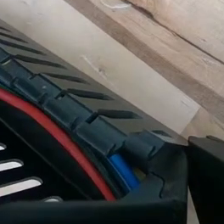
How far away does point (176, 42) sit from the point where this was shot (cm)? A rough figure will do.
~8 centimeters.
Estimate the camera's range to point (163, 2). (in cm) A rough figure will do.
~8 centimeters.
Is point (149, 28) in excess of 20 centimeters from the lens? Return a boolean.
False
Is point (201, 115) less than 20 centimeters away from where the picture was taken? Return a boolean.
True
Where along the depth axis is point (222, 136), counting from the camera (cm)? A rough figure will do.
~8 centimeters.
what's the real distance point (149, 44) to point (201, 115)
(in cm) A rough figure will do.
~3 centimeters.
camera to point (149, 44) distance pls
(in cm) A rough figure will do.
~9 centimeters.
